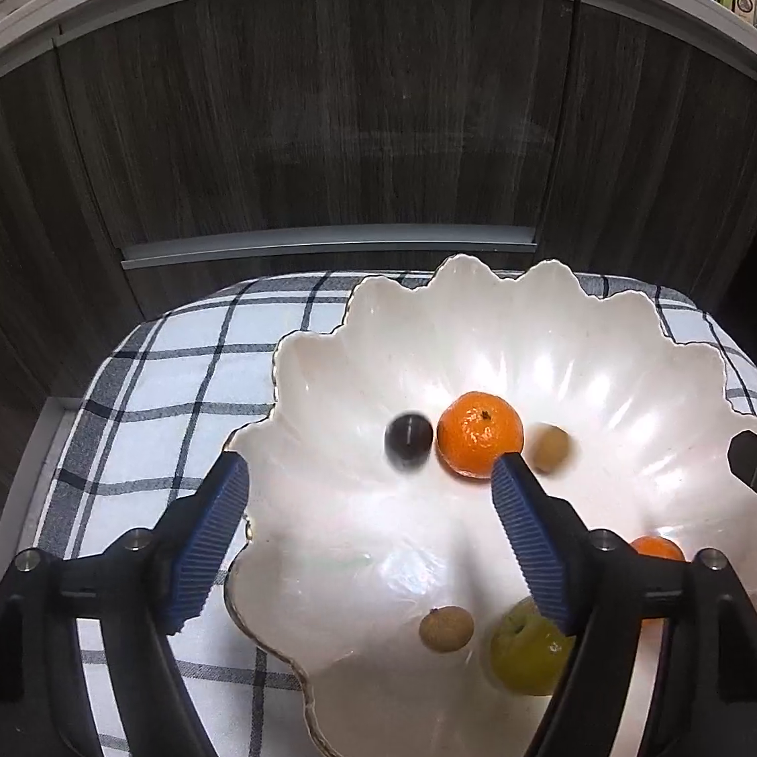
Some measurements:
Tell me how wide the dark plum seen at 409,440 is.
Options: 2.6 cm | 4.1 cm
2.6 cm
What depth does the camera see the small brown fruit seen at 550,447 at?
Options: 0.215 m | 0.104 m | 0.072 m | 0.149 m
0.215 m
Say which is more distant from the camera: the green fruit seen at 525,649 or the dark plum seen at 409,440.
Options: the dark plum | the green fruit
the dark plum
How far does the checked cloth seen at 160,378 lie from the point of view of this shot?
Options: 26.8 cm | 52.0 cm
26.8 cm
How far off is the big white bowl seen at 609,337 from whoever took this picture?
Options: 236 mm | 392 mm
236 mm
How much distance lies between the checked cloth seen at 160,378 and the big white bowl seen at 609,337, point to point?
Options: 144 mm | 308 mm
308 mm
